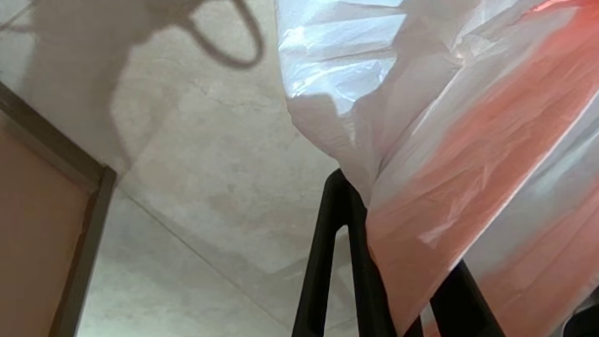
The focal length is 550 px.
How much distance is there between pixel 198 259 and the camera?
2.473 feet

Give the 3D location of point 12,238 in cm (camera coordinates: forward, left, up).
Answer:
(41.9, 21.8, -5.4)

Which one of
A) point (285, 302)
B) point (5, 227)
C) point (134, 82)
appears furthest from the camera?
point (285, 302)

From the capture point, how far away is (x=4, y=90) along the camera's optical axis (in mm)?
542

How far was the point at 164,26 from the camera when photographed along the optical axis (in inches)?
21.61

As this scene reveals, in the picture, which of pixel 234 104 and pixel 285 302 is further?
pixel 285 302

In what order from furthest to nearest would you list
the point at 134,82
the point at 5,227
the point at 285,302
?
the point at 285,302
the point at 134,82
the point at 5,227

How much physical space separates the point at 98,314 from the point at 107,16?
464 mm

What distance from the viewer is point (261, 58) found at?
573 mm

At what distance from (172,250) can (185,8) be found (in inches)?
13.11

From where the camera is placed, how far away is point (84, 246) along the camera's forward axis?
47.7 centimetres

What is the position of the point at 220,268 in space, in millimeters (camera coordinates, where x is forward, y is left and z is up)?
(769, 111, -142)

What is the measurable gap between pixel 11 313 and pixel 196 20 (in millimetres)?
312

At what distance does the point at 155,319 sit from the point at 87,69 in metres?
0.419

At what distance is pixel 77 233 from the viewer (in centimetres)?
48.5

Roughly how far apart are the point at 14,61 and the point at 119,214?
8.49 inches

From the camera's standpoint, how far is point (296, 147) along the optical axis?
640 millimetres

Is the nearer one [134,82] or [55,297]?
[55,297]

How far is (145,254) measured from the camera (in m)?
0.732

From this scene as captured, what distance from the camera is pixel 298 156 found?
2.113 ft

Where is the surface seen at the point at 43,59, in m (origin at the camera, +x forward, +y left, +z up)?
(0.559, 0.254, 0.107)

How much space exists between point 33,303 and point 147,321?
44.9 centimetres
